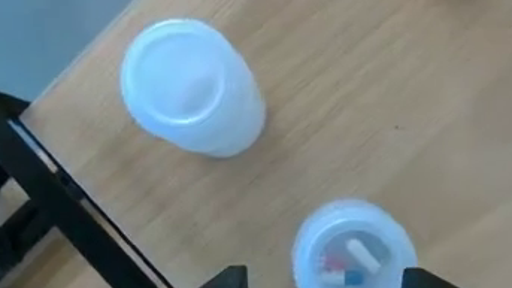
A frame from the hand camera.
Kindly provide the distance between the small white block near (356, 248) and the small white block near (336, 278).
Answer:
Somewhere around 0.009 meters.
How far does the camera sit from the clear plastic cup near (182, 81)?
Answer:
It's 0.124 meters away.
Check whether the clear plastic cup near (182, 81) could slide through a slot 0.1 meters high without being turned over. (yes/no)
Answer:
Yes.
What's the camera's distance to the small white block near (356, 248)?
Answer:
About 0.123 meters.
